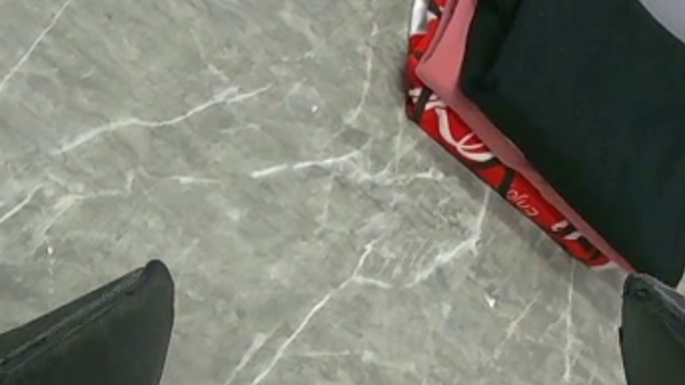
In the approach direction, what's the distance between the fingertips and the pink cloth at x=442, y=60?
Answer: 30.1cm
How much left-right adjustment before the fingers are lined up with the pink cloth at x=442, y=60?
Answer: right 1.3cm
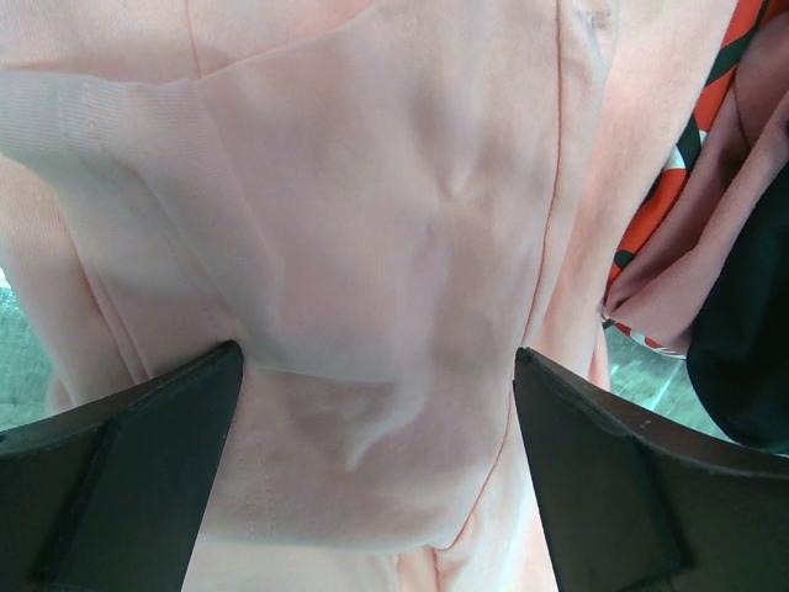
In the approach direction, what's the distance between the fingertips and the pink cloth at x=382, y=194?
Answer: 2.9cm
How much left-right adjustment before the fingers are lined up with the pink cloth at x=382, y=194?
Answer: right 0.3cm
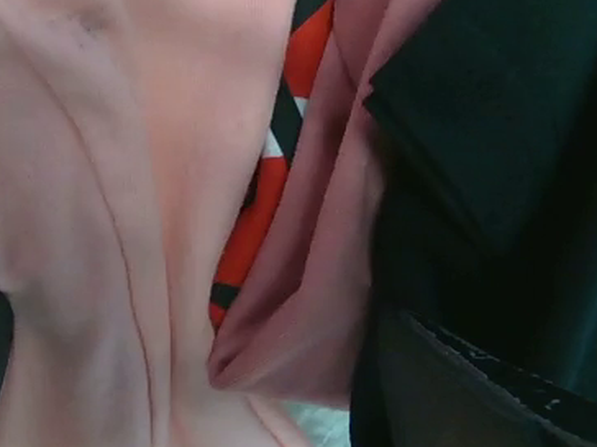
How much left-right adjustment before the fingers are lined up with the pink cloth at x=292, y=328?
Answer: right 2.3cm
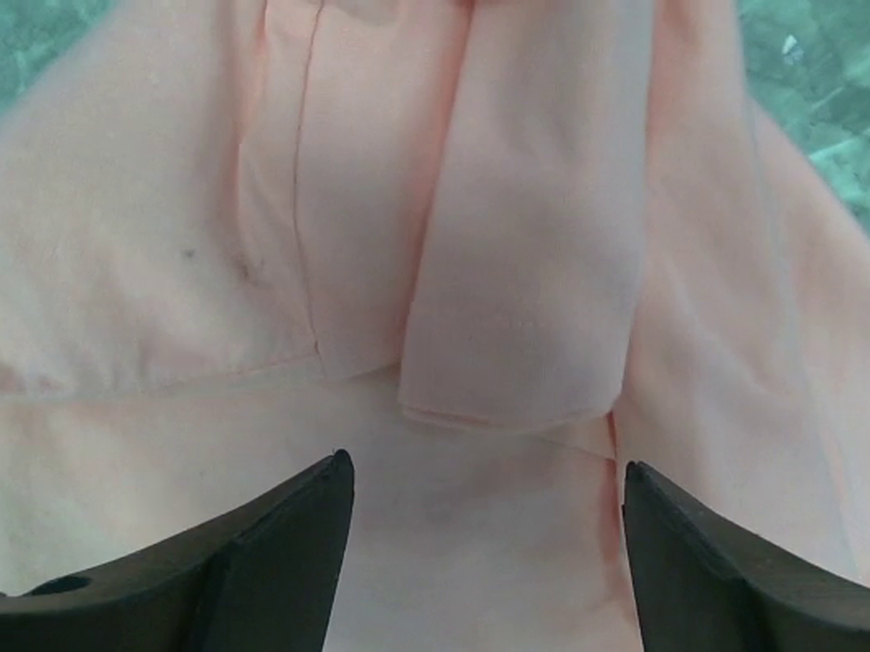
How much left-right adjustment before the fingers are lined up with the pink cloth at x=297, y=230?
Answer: left 4.9cm
